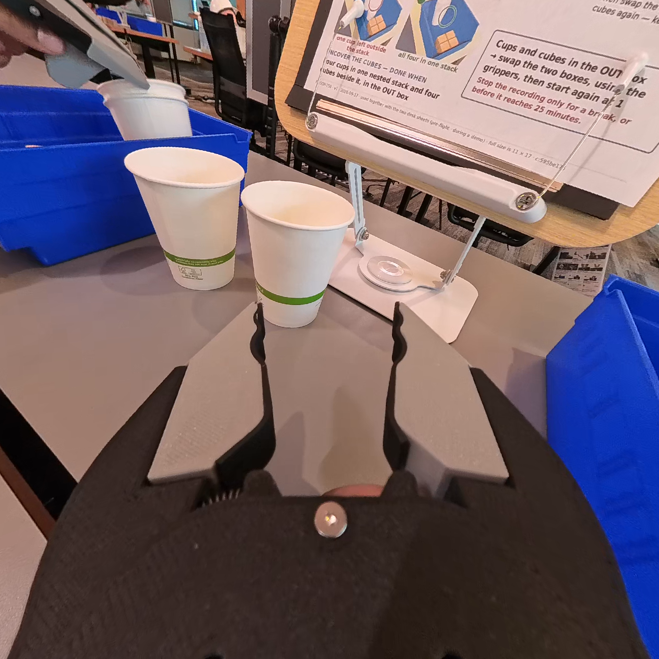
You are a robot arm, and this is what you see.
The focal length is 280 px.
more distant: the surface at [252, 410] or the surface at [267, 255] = surface at [267, 255]
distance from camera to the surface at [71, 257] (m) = 0.283
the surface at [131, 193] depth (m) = 0.293
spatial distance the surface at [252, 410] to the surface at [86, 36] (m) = 0.353
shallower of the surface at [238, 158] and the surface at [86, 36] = surface at [86, 36]
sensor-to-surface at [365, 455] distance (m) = 0.198
